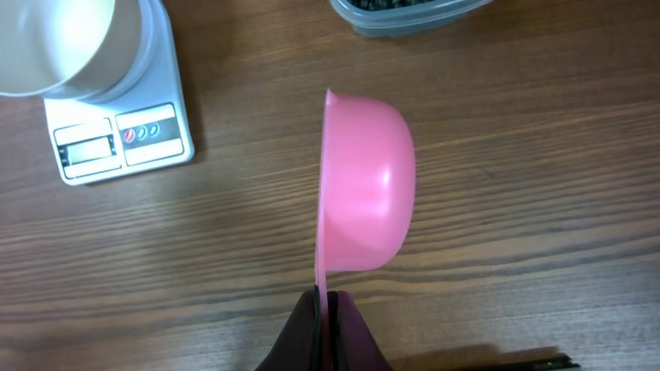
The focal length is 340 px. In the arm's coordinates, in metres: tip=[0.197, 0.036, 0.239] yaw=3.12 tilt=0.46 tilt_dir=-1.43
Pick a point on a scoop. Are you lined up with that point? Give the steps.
Scoop: pixel (367, 156)
Going straight down, the gripper lands at: (346, 224)
Offset right in the picture ≈ 0.012 m
Offset up in the picture ≈ 0.043 m
Picture right, in the arm's axes = (cos(yaw), sin(yaw)) = (cos(3.12), sin(3.12)) = (-1.000, 0.022)
Picture up, in the arm's axes = (-sin(yaw), cos(yaw)) = (-0.022, -1.000)
Move = offset right × picture right + offset up × picture up = 0.012 × (-1.000, 0.022) + 0.043 × (-0.022, -1.000) = (-0.013, -0.043) m
New position = tip + move = (0.197, 0.036) + (-0.013, -0.043) = (0.184, -0.007) m
Distance to move = √((-0.013)² + (-0.043)²) = 0.045 m
Lined up (within 0.02 m)? 0.045 ≥ 0.02, so no
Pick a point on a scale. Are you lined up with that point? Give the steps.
Scale: pixel (118, 130)
Going straight down, the gripper lands at: (346, 224)
Offset right in the picture ≈ -0.242 m
Offset up in the picture ≈ 0.097 m
Picture right, in the arm's axes = (cos(yaw), sin(yaw)) = (cos(3.12), sin(3.12)) = (-1.000, 0.022)
Picture up, in the arm's axes = (-sin(yaw), cos(yaw)) = (-0.022, -1.000)
Move = offset right × picture right + offset up × picture up = -0.242 × (-1.000, 0.022) + 0.097 × (-0.022, -1.000) = (0.240, -0.102) m
New position = tip + move = (0.197, 0.036) + (0.240, -0.102) = (0.437, -0.066) m
Distance to move = √(0.240² + (-0.102)²) = 0.261 m
Lined up (within 0.02 m)? 0.261 ≥ 0.02, so no
